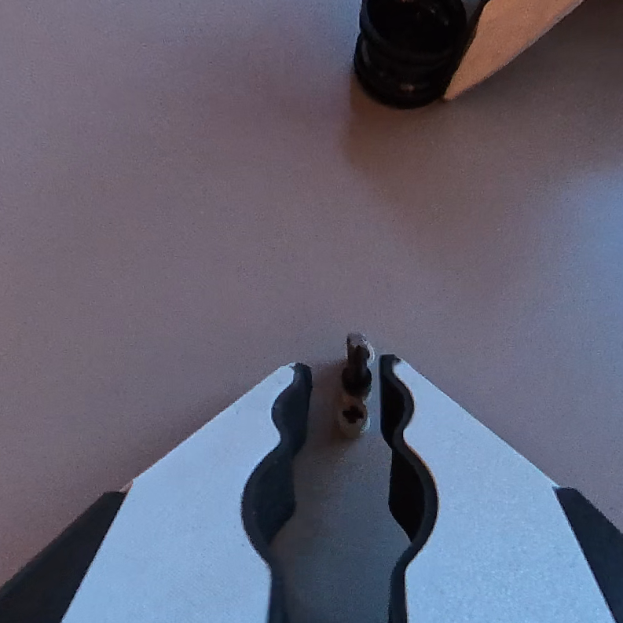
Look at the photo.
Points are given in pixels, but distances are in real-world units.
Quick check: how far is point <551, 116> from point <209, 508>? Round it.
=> 17 centimeters.
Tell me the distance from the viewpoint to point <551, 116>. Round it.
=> 21 centimeters.
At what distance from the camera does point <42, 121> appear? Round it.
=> 21 centimeters.
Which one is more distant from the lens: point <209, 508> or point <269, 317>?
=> Point <269, 317>.
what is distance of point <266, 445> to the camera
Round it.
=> 10 centimeters.
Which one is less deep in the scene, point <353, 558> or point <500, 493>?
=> Point <500, 493>.
